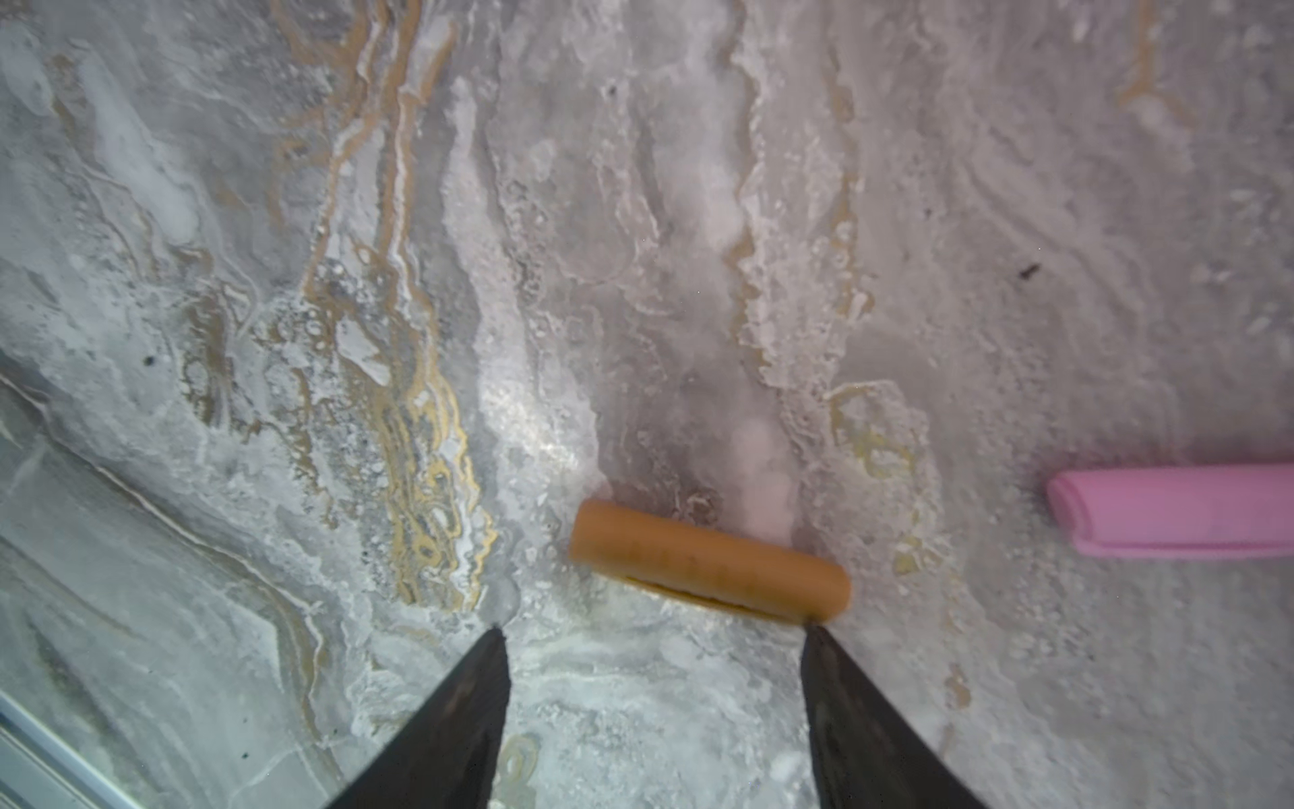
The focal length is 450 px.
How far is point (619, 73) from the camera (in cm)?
8.5
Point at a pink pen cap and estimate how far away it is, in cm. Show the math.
Pixel: (1179, 512)
Opposite edges: (1170, 468), (1173, 558)
Size in the image = sqrt((1173 - 1170)^2 + (558 - 468)^2) = 90 px
Real size ≈ 1.7 cm
Distance from the camera = focal length * real size / size in the image = 450 * 1.7 / 90 = 8.5 cm
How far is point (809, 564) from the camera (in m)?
0.097
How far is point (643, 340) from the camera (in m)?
0.095
